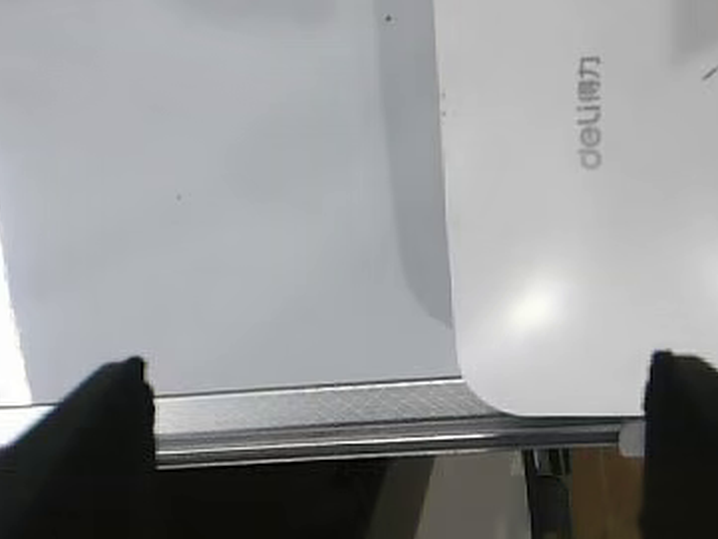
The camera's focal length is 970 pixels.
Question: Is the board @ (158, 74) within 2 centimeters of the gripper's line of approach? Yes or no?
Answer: no

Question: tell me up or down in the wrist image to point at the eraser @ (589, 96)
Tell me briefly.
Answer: Up, as the camera sees it.

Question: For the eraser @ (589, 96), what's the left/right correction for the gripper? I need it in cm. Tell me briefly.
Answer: About 4 centimeters to the right, I think.

